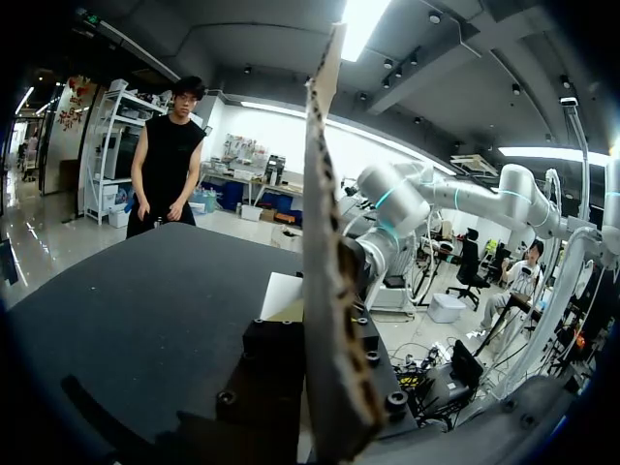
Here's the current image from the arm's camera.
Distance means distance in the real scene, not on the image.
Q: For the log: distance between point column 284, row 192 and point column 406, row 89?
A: 3.22 metres
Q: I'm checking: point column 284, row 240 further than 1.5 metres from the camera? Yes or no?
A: Yes
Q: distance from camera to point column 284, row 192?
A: 4.42 metres
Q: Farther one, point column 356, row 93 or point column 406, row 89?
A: Point column 356, row 93
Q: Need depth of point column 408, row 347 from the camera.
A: 1.33 metres
